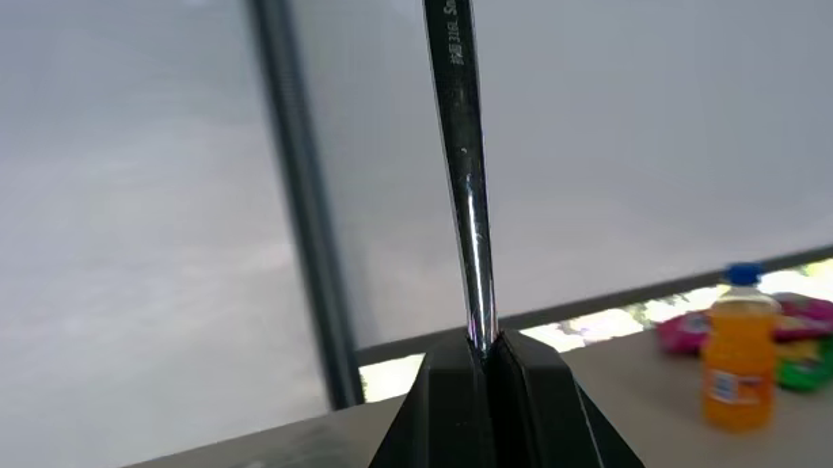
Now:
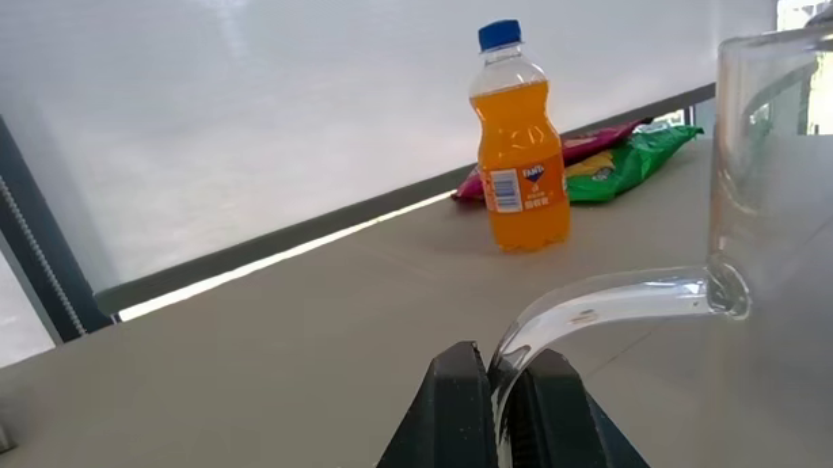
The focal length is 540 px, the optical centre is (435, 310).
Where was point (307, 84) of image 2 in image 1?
[550, 214]
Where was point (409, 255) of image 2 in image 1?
[625, 401]
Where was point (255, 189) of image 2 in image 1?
hidden
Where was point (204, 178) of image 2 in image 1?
[457, 279]
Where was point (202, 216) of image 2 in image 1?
[450, 307]
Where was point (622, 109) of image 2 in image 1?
out of view
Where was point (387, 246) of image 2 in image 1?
[605, 382]
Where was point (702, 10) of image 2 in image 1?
out of view
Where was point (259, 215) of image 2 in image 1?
hidden
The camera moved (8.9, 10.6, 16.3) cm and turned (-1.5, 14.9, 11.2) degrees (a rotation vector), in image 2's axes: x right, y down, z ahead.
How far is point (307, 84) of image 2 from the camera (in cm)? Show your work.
In image 1: (550, 214)
Lens distortion: small
With the camera's turn undone = (550, 214) rotated by (1.5, -14.9, -11.2) degrees = (387, 194)
Parallax in y = 194 - 84 = 110 px
Pixels from centre = 194 - 310 = -116 px
Depth = (focal length × move down - pixels from centre × move ahead) / parallax = (540 × 10.6 - (-116) × 16.3) / 110 = (5724 - (-1890.8)) / 110 = 7614.8 / 110 = 69.2 cm
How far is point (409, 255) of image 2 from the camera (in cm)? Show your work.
In image 1: (625, 401)
Lens distortion: small
With the camera's turn undone = (625, 401) rotated by (1.5, -14.9, -11.2) degrees = (489, 359)
Parallax in y = 359 - 255 = 104 px
Pixels from centre = 359 - 310 = 49 px
Depth = (focal length × move down - pixels from centre × move ahead) / parallax = (540 × 10.6 - 49 × 16.3) / 104 = (5724 - 798.7) / 104 = 4925.3 / 104 = 47.4 cm
